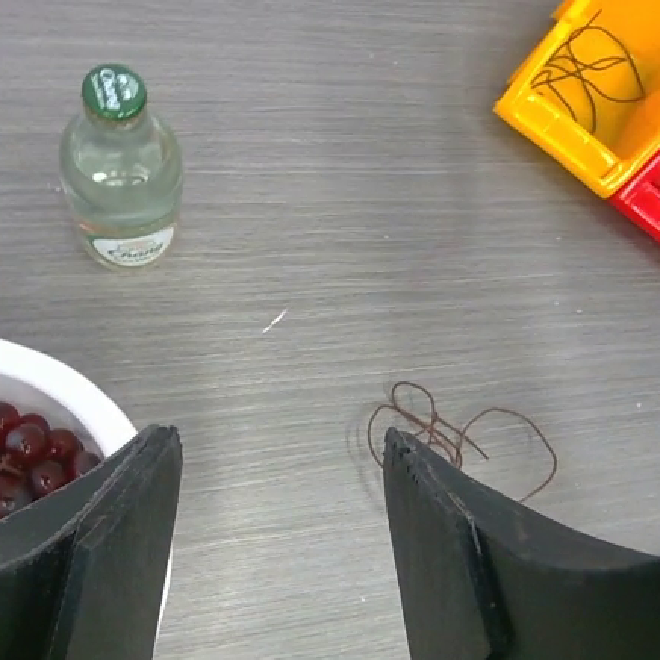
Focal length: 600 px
Input: Give me the depth of the yellow bin.
Output: around 53.1 cm
Input: Find the true width of the green cap.
Output: around 2.7 cm
Input: Looking at this photo, what's the depth of the green cap?
Output: around 25.2 cm
Input: How far is the green cap seen at (x=115, y=94) away from the yellow bin seen at (x=606, y=90)?
Output: around 47.4 cm
